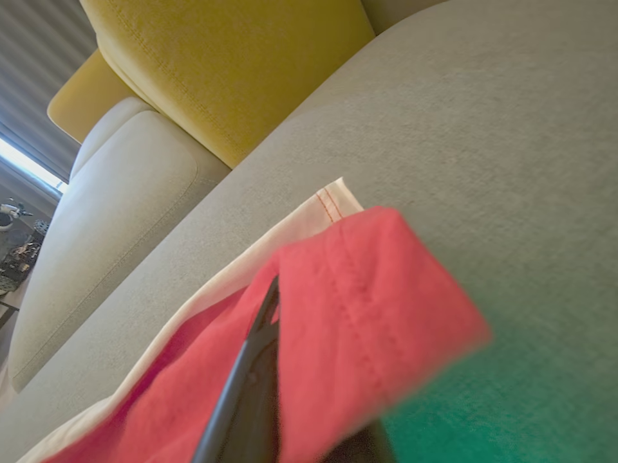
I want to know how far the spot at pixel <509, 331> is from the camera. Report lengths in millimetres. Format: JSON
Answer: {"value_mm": 112}
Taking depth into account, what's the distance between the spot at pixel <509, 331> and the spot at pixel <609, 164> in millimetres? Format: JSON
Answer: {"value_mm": 81}
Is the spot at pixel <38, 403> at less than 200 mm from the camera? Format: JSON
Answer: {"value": false}
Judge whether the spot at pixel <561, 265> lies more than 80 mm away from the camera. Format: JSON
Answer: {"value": true}
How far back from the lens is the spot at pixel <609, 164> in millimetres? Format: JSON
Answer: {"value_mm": 130}
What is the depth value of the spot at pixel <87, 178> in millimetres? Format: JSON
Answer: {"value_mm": 1006}
